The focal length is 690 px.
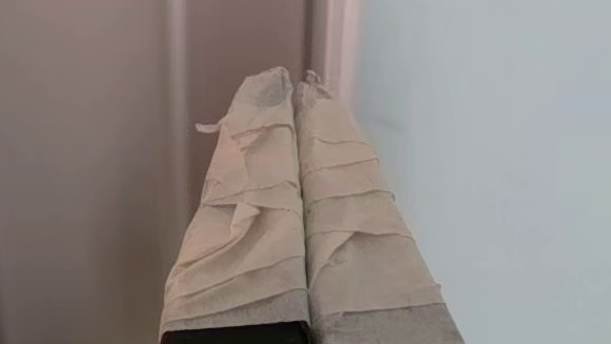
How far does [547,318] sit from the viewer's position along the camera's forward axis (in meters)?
0.339

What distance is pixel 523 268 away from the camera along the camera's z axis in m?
0.326

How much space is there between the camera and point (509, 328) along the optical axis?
1.123 ft

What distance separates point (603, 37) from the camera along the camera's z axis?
27.8 cm

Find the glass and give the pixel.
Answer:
(598, 55)

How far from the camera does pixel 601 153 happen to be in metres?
0.301
